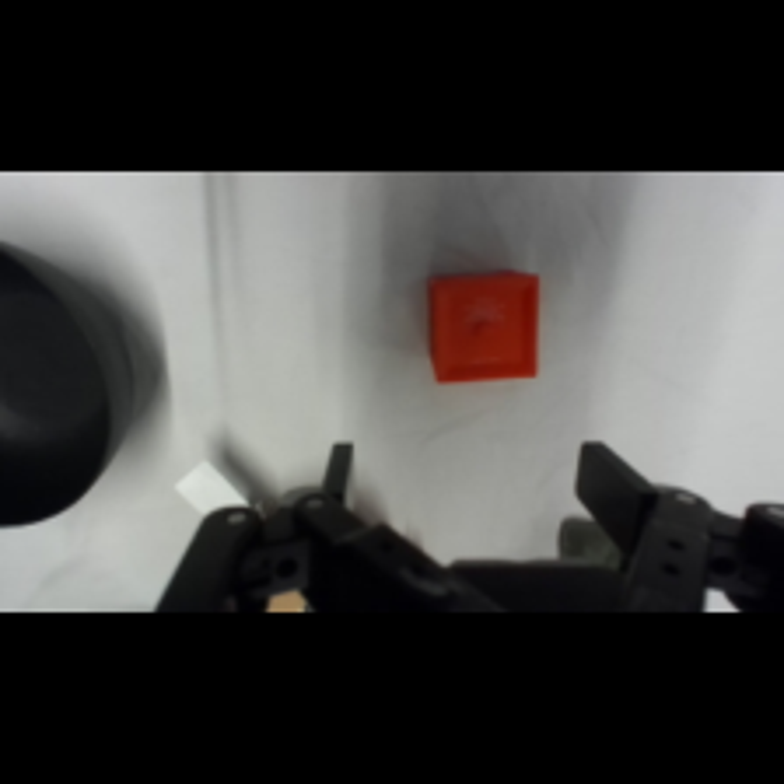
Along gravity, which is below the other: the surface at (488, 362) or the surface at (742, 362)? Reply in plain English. Of the surface at (488, 362) and the surface at (742, 362), the surface at (742, 362) is lower.
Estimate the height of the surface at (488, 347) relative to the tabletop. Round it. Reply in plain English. The surface at (488, 347) is 5cm above the tabletop.
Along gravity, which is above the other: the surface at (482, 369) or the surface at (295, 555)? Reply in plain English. Of the surface at (482, 369) and the surface at (295, 555), the surface at (295, 555) is higher.
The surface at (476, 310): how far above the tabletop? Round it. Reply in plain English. Measured up from the tabletop, the surface at (476, 310) is at 5cm.
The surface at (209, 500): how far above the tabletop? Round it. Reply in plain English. Measured up from the tabletop, the surface at (209, 500) is at 4cm.
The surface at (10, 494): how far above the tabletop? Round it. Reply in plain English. The surface at (10, 494) is 4cm above the tabletop.
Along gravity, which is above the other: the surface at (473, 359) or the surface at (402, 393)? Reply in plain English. Of the surface at (473, 359) and the surface at (402, 393), the surface at (473, 359) is higher.
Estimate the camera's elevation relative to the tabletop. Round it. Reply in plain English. The lens's height over the tabletop is 28cm.
